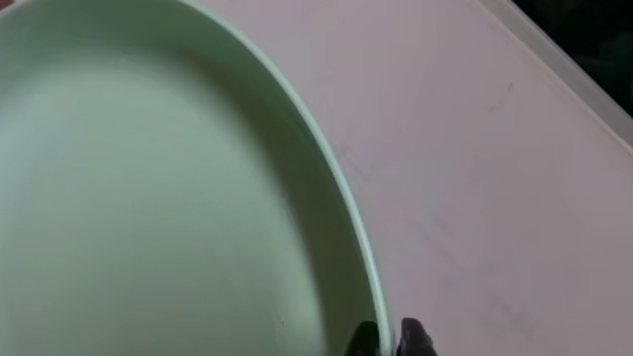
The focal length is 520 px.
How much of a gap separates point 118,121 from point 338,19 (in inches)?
16.40

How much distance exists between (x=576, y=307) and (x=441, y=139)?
233 millimetres

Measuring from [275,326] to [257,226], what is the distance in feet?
0.07

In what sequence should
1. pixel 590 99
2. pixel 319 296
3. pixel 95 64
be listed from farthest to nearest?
1. pixel 590 99
2. pixel 95 64
3. pixel 319 296

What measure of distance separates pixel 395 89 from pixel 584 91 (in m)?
0.19

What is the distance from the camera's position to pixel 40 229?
0.14m

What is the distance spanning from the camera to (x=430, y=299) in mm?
572

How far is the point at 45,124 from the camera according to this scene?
0.485 feet

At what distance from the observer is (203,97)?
12.7cm

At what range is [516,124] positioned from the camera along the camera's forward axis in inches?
19.45

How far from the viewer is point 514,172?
0.51 m

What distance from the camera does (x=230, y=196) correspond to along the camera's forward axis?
0.394 feet

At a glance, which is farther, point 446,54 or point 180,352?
point 446,54

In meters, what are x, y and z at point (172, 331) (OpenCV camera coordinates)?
(-0.032, 0.035, 0.122)

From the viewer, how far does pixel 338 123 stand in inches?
21.64

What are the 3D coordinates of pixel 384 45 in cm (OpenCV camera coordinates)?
(7.0, -13.4, 51.4)

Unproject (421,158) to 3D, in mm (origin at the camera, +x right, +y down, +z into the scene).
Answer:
(111, -21, 532)

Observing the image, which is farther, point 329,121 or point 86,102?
point 329,121

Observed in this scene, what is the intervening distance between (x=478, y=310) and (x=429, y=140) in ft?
0.66

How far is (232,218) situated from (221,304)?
0.02 m

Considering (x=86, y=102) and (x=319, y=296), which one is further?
(x=86, y=102)

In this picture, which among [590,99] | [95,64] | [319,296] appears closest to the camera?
[319,296]

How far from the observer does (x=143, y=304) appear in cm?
12.7
